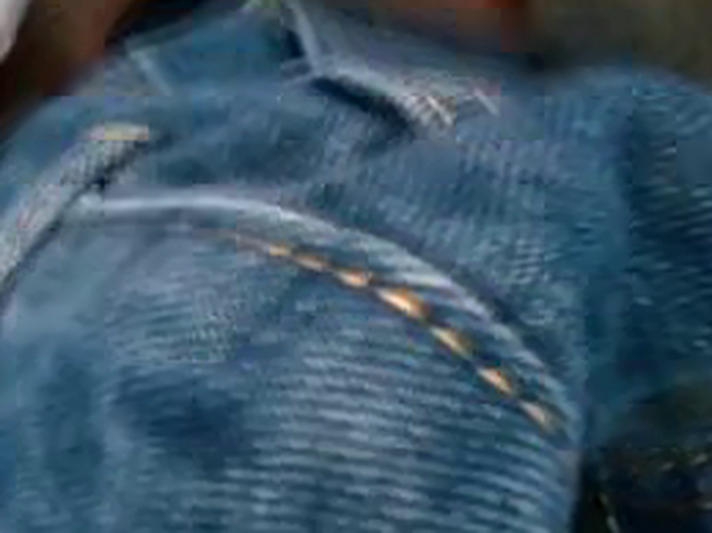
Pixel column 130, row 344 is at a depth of 7.6 cm.
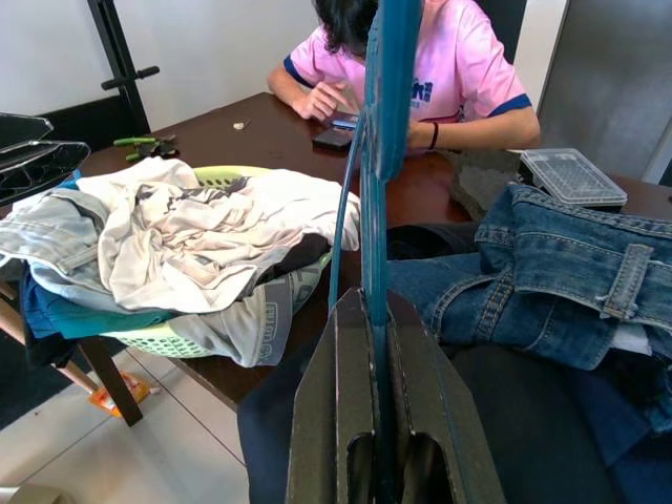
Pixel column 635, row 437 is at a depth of 27.0 cm.
